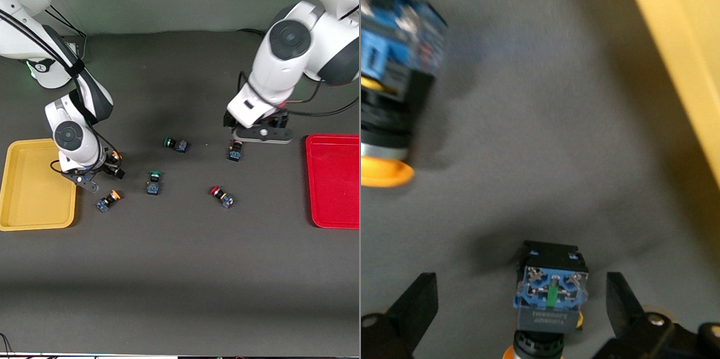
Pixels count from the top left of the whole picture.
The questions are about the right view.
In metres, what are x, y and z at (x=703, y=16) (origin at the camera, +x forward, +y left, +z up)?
(0.149, -0.083, 0.083)

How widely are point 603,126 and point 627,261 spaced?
0.088 m

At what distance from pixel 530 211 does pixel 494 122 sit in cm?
5.5

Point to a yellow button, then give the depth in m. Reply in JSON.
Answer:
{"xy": [549, 303], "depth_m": 0.149}

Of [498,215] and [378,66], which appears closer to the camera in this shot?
[378,66]

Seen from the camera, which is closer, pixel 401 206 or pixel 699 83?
pixel 699 83

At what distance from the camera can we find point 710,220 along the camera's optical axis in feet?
0.597

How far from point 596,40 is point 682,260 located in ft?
0.476

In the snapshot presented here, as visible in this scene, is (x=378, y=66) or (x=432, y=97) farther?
(x=432, y=97)

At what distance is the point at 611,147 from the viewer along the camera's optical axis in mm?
164

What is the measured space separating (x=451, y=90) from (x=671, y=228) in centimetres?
15.3

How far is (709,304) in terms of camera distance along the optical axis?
0.655ft

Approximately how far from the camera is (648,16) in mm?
123

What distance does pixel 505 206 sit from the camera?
0.167 m

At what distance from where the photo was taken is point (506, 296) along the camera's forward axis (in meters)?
0.182

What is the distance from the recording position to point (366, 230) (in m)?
0.162

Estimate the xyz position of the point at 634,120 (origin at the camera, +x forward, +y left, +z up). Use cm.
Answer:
(16.1, -5.2, 3.2)

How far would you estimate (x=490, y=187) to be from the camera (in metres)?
0.163
